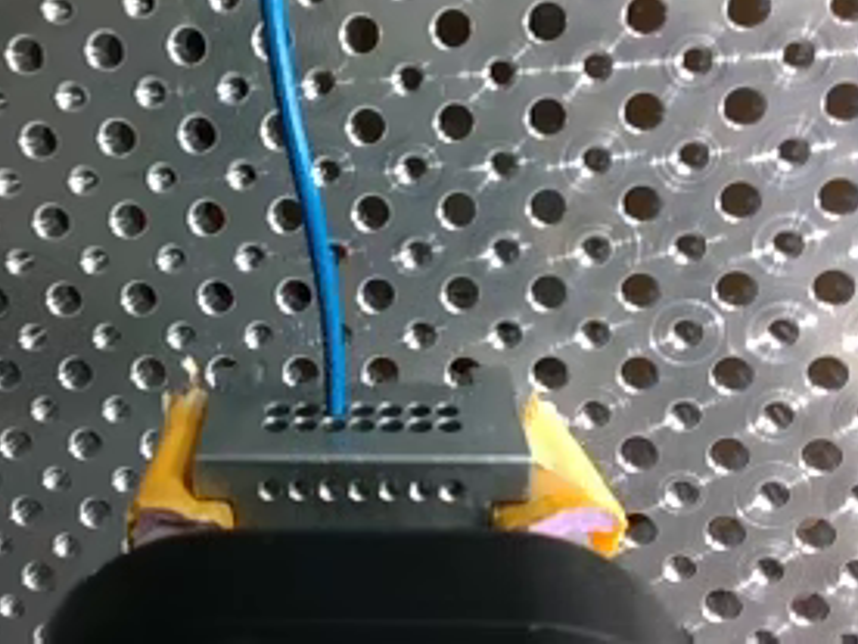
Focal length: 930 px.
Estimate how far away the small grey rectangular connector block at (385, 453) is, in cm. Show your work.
Actual size ≈ 4.1 cm
Edge pixels: (196, 464), (528, 446)
Apparent size = sqrt((528 - 196)^2 + (464 - 446)^2) = 332 px
Distance = focal length * actual size / apparent size = 930 * 4.1 / 332 = 11.5 cm
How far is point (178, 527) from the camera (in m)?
0.116
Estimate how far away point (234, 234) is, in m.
0.225
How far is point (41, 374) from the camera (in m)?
0.245
